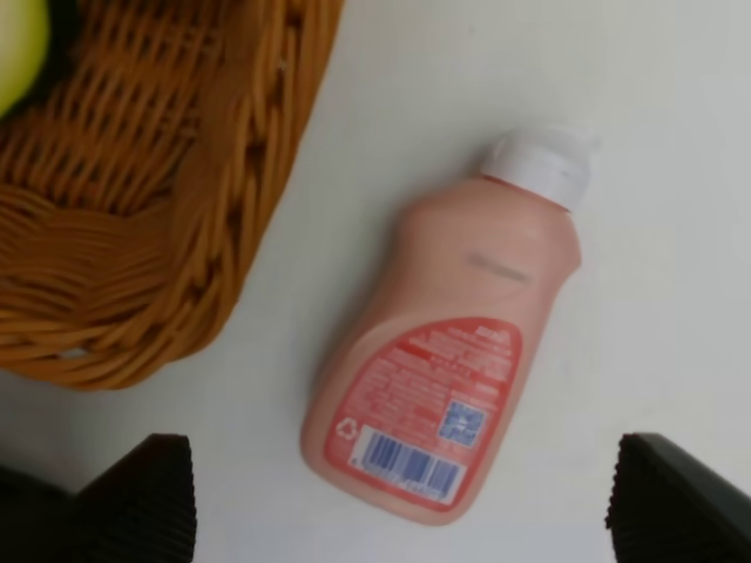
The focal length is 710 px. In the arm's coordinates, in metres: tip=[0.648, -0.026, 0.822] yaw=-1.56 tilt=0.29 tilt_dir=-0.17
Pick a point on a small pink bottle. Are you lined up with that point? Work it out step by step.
Small pink bottle: at (452, 353)
Going straight down, the gripper lands at: (383, 377)
Gap right in the picture ≈ 0.017 m
Gap up in the picture ≈ 0.007 m
Picture right, in the arm's axes = (cos(yaw), sin(yaw)) = (cos(-1.56), sin(-1.56)) = (0.011, -1.000)
Picture up, in the arm's axes = (-sin(yaw), cos(yaw)) = (1.000, 0.011)
Move = gap right * picture right + gap up * picture up = 0.017 * (0.011, -1.000) + 0.007 * (1.000, 0.011) = (0.007, -0.017) m
Target = tip + move = (0.648, -0.026) + (0.007, -0.017) = (0.655, -0.043) m
Distance to move = sqrt(0.007^2 + (-0.017)^2) = 0.018 m
Lined up (within 0.02 m)? 0.018 < 0.02, so yes
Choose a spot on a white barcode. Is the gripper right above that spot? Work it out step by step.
White barcode: at (410, 461)
Going straight down, the gripper lands at: (383, 377)
Gap right in the picture ≈ 0.006 m
Gap up in the picture ≈ -0.021 m
Picture right, in the arm's axes = (cos(yaw), sin(yaw)) = (cos(-1.56), sin(-1.56)) = (0.011, -1.000)
Picture up, in the arm's axes = (-sin(yaw), cos(yaw)) = (1.000, 0.011)
Move = gap right * picture right + gap up * picture up = 0.006 * (0.011, -1.000) + (-0.021) * (1.000, 0.011) = (-0.021, -0.006) m
Target = tip + move = (0.648, -0.026) + (-0.021, -0.006) = (0.627, -0.032) m
Distance to move = sqrt((-0.021)^2 + (-0.006)^2) = 0.022 m
Lined up (within 0.02 m)? 0.022 >= 0.02, so no
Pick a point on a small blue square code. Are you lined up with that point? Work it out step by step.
Small blue square code: at (460, 418)
Going straight down, the gripper lands at: (383, 377)
Gap right in the picture ≈ 0.019 m
Gap up in the picture ≈ -0.010 m
Picture right, in the arm's axes = (cos(yaw), sin(yaw)) = (cos(-1.56), sin(-1.56)) = (0.011, -1.000)
Picture up, in the arm's axes = (-sin(yaw), cos(yaw)) = (1.000, 0.011)
Move = gap right * picture right + gap up * picture up = 0.019 * (0.011, -1.000) + (-0.010) * (1.000, 0.011) = (-0.010, -0.019) m
Target = tip + move = (0.648, -0.026) + (-0.010, -0.019) = (0.638, -0.045) m
Distance to move = sqrt((-0.010)^2 + (-0.019)^2) = 0.021 m
Lined up (within 0.02 m)? 0.021 >= 0.02, so no
